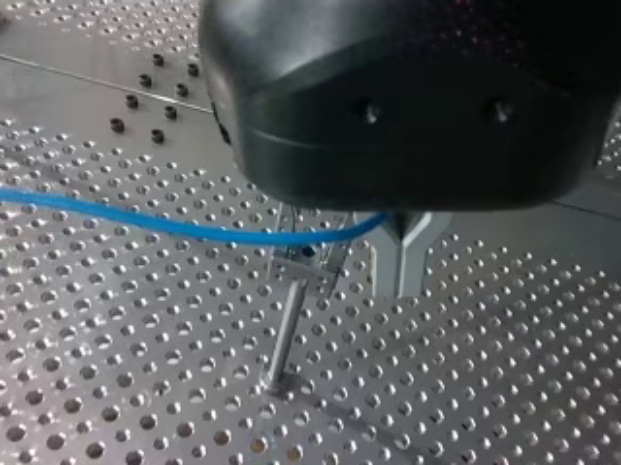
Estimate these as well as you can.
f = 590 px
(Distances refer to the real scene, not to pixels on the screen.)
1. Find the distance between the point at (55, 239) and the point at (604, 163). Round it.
47cm
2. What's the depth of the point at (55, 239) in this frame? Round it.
39cm
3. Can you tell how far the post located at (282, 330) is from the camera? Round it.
30cm
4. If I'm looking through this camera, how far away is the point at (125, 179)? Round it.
43cm
